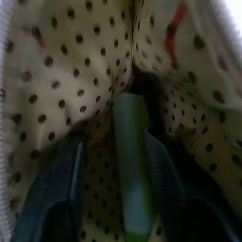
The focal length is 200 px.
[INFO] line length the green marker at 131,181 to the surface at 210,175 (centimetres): 4.8
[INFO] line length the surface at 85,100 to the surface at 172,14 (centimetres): 5.0
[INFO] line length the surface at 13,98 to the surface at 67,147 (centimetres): 2.7
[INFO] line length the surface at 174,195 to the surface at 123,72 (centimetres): 7.6
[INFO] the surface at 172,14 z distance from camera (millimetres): 61
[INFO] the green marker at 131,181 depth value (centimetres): 10.8
